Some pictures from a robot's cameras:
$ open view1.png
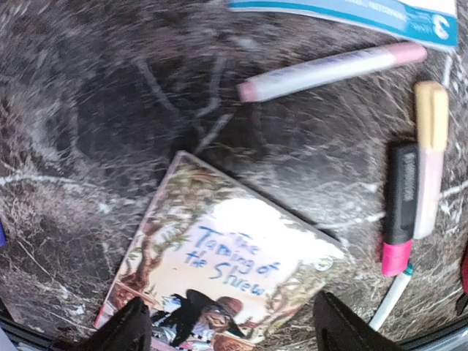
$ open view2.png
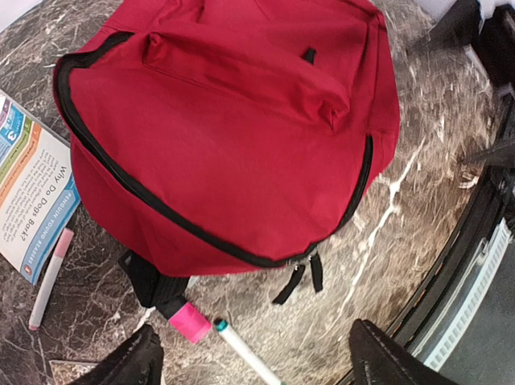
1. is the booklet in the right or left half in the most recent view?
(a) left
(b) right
a
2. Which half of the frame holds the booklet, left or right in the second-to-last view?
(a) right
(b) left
a
